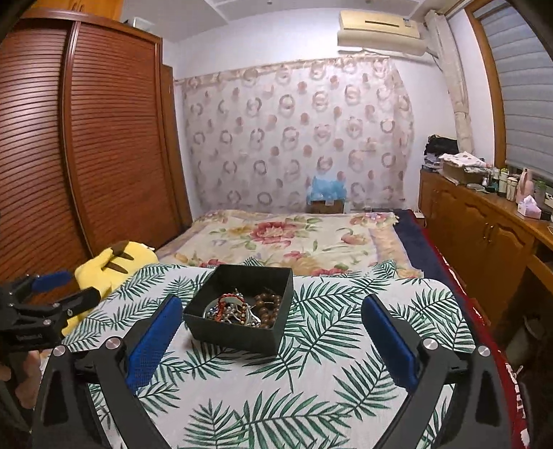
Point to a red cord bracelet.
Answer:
[226, 302]

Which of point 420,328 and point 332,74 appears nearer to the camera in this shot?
point 420,328

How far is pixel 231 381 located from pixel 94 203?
96.7 centimetres

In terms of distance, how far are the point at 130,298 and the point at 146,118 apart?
3.737 feet

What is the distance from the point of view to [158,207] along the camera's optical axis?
1218 mm

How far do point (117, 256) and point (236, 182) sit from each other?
1.69 meters

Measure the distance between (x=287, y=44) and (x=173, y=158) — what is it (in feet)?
5.20

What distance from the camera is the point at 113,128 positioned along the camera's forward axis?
0.81 meters

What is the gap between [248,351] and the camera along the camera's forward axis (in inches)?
10.09

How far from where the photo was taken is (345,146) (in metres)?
1.94

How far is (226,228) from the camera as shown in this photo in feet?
4.46

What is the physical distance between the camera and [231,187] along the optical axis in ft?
7.47

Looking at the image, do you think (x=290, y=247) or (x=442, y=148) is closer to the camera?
(x=290, y=247)

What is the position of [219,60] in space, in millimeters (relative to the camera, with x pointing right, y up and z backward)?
(-584, 1739, -1816)

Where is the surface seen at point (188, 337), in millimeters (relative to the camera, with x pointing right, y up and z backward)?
(-132, -168, -283)

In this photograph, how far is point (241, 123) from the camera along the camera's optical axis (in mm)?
2016

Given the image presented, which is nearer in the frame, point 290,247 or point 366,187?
point 290,247

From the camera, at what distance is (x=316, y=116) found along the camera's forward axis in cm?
188.6
